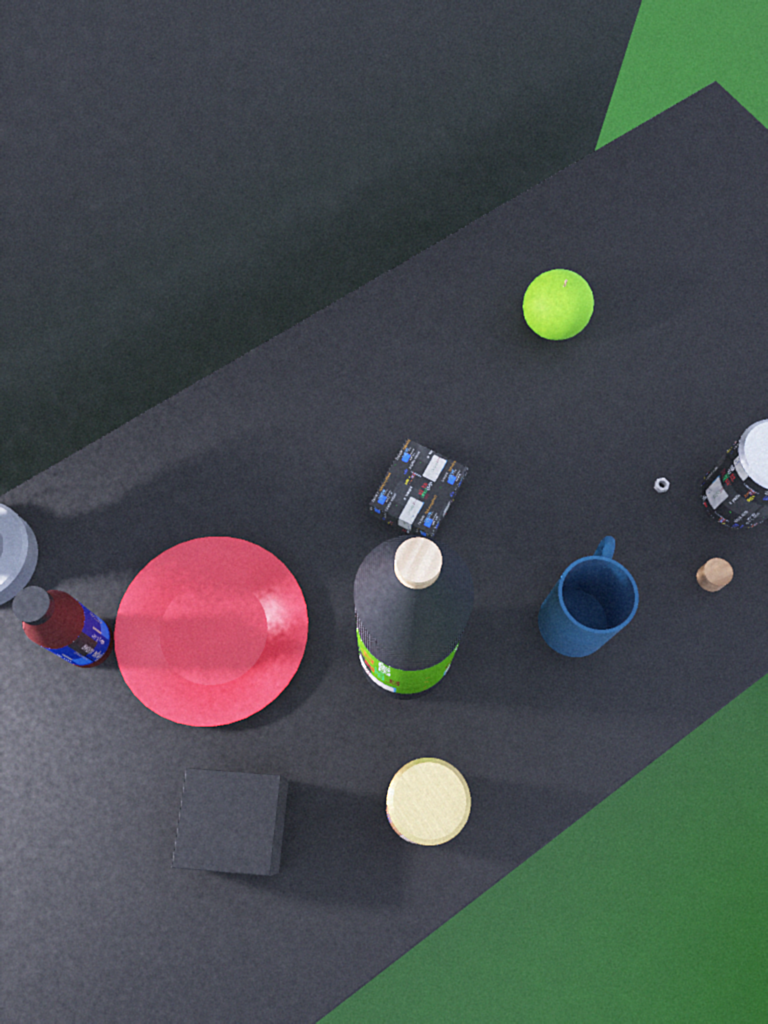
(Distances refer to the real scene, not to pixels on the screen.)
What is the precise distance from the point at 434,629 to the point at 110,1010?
18.00 inches

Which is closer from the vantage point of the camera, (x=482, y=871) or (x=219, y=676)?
(x=482, y=871)

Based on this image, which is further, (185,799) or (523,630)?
(523,630)

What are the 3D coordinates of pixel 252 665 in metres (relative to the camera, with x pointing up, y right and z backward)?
(-0.148, -0.127, -0.851)

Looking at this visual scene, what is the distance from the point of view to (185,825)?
0.740 m

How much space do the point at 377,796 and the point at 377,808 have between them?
1.1 centimetres

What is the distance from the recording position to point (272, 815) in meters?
0.743

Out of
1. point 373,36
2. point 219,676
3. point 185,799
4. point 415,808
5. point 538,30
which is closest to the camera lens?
point 415,808

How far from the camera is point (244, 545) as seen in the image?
880mm

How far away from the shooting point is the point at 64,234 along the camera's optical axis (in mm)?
896

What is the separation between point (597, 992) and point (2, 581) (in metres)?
1.076

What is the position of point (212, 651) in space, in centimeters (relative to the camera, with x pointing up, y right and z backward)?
(-13.5, -16.7, -85.6)

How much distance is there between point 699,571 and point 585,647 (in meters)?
0.160

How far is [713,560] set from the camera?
2.861 ft

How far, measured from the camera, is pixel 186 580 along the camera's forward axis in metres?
0.878

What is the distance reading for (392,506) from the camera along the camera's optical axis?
0.882m

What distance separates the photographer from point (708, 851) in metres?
1.409
